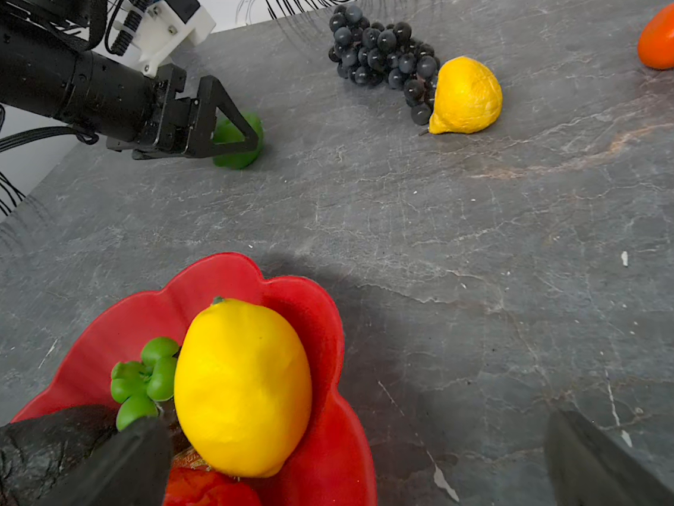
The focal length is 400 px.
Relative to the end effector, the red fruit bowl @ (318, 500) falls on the left.
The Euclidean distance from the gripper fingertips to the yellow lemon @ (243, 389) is 11.0 cm.
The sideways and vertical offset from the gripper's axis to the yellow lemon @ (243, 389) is 5.1 cm to the left and 6.9 cm down.
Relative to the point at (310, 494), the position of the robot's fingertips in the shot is higher.
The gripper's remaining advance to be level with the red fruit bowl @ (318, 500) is 5.4 cm.
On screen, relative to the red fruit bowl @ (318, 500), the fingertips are higher.
